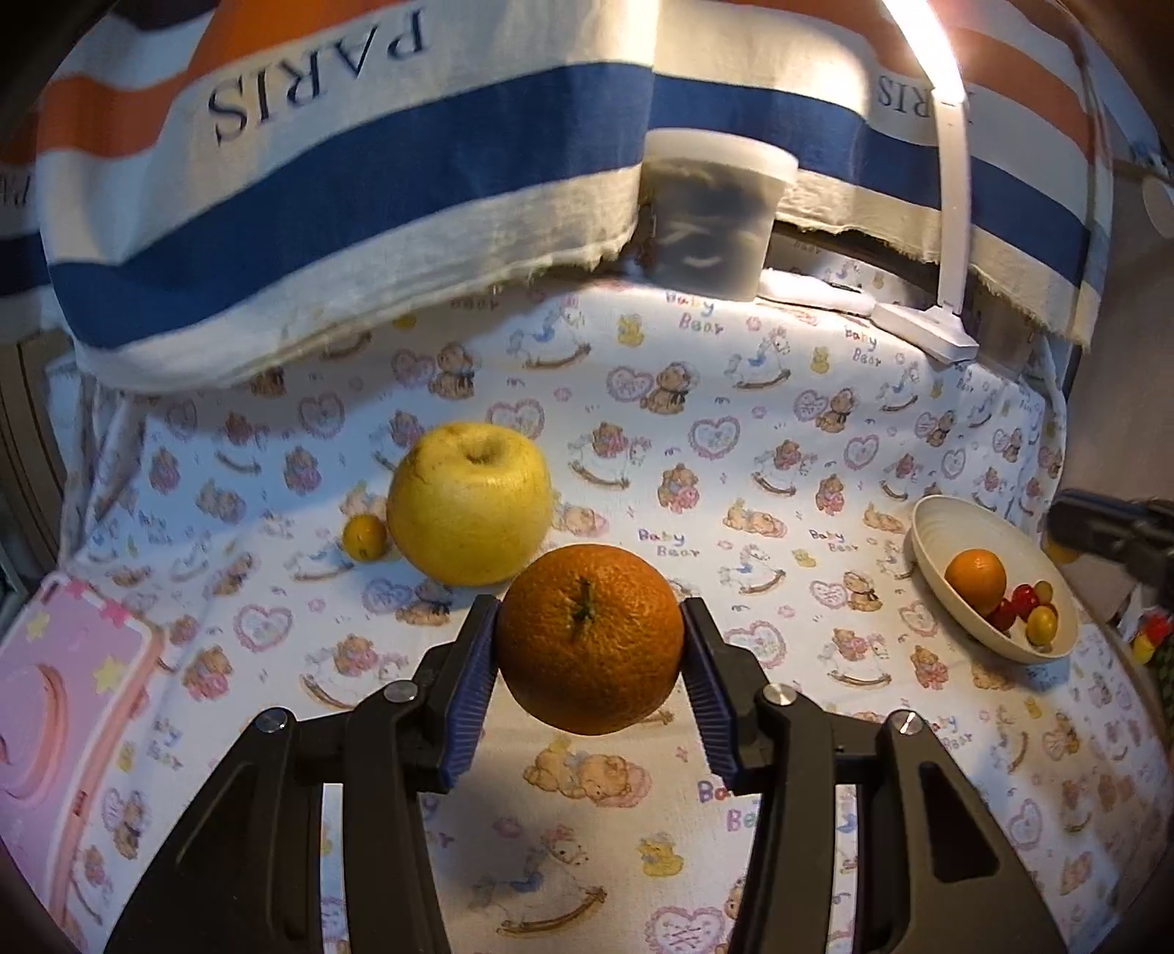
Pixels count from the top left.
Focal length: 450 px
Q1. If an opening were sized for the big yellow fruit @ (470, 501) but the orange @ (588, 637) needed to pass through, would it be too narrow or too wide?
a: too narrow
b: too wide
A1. b

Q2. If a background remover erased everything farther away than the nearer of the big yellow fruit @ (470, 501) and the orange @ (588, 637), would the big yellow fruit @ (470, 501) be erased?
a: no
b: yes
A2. b

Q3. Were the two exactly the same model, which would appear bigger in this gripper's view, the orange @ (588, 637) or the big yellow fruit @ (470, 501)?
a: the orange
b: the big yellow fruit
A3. a

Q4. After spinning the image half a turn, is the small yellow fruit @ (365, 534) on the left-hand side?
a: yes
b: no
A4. b

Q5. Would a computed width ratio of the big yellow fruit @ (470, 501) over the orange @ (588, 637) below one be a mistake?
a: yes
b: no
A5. a

